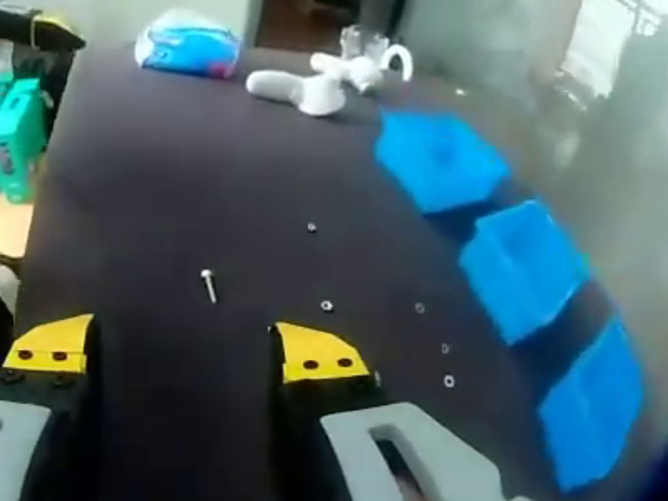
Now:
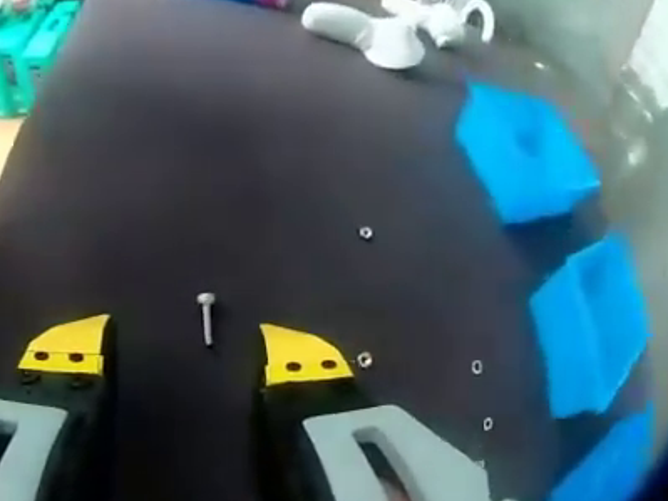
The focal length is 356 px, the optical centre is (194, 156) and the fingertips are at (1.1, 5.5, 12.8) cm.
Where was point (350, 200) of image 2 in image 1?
[297, 208]
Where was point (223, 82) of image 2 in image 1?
[192, 137]
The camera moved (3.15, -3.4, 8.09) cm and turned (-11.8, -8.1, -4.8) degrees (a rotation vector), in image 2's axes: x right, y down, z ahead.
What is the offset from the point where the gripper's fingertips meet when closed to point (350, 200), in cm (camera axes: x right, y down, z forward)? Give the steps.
In image 1: (297, 208)
Lens distortion: small
Without the rotation = (297, 208) rotated by (11.8, 8.1, 4.8) degrees = (351, 146)
Shift in y = 146 − 200 = -54 px
Pixels from centre = 146 − 156 = -10 px
Depth = (focal length × move down − pixels from centre × move ahead) ÷ shift = (356 × (-3.4) − (-10) × 8.09) ÷ (-54) = (-1210.4 − (-80.9)) ÷ (-54) = -1129.5 ÷ (-54) = 20.9 cm
Right of the camera ≈ 9.9 cm
Down from the camera ≈ 2.7 cm
From the fingertips = (right, down, depth) − fingertips = (9.9, 2.7, 20.9) − (1.1, 5.5, 12.8) = (8.8, -2.8, 8.1) cm
Between the fingers? no
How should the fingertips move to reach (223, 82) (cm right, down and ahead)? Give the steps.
In image 1: (192, 137)
Lens distortion: small
Without the rotation = (192, 137) rotated by (11.8, 8.1, 4.8) degrees = (248, 63)
Shift in x = 248 − 223 = 25 px
Pixels from centre = 248 − 194 = 54 px
Depth = (focal length × move right − pixels from centre × move ahead) ÷ shift = (356 × 3.15 − 54 × 8.09) ÷ 25 = (1121.4 − 436.86) ÷ 25 = 684.54 ÷ 25 = 27.4 cm
Right of the camera = (x − centre x) × depth ÷ focal length = (223 − 194) × 27.4 ÷ 356 = 2.2 cm
Down from the camera = (y − centre y) × depth ÷ focal length = (82 − 156) × 27.4 ÷ 356 = -5.7 cm
From the fingertips = (right, down, depth) − fingertips = (2.2, -5.7, 27.4) − (1.1, 5.5, 12.8) = (1.1, -11.2, 14.6) cm
Between the fingers? no
